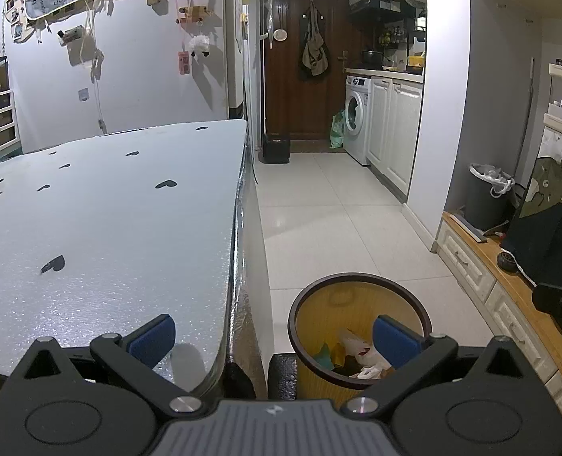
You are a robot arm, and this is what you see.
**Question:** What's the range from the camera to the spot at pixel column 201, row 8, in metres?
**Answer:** The depth is 0.949 metres.

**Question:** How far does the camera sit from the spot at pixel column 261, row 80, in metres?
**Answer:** It's 2.893 metres away.

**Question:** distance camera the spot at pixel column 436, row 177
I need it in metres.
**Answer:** 1.487 metres.

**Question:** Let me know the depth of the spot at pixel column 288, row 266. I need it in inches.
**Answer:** About 57.0 inches.

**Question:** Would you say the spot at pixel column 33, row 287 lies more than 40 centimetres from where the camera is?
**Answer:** No.

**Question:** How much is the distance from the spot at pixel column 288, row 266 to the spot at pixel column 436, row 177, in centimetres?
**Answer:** Estimated: 95.3 centimetres.

